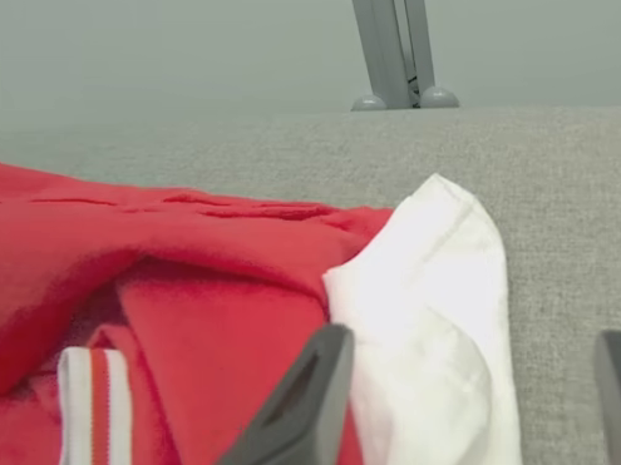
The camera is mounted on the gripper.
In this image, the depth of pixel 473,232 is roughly 184 millimetres.
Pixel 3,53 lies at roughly 764 millimetres from the camera.
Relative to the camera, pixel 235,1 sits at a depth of 630 millimetres.
